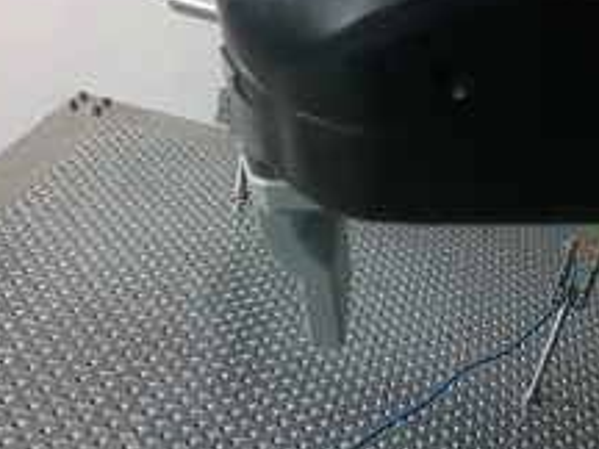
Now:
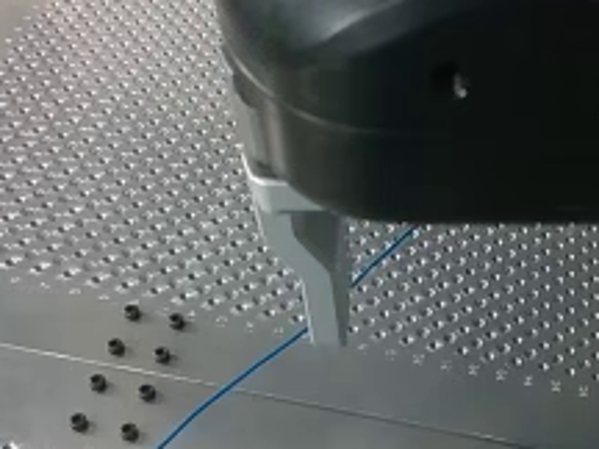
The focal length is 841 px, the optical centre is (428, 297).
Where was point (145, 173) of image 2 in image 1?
[59, 396]
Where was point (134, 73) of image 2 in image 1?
[65, 293]
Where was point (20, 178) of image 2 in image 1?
out of view
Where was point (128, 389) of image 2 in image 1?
out of view
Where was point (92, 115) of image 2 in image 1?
[13, 334]
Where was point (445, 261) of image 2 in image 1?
out of view
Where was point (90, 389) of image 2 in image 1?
out of view
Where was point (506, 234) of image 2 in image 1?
out of view
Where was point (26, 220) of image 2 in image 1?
out of view
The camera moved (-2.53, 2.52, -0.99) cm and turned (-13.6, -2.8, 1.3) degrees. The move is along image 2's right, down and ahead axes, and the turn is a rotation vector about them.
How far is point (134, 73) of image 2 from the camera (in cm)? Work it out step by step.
Match in image 1: (65, 293)
Lens distortion: small
With the camera's turn undone = (65, 293) rotated by (13.6, 2.8, -1.3) degrees = (101, 99)
Disparity in x = 101 - 134 = -33 px
Pixels from centre = 101 - 428 = -327 px
Depth = (focal length * move right - pixels from centre * move ahead) / disparity = (841 * (-2.53) - (-327) * (-0.99)) / (-33) = (-2127.73 - 323.73) / (-33) = -2451.46 / (-33) = 74.3 cm
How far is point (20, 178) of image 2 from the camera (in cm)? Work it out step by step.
Match in image 1: out of view, so can't triangulate
Depth ~ 64.0 cm
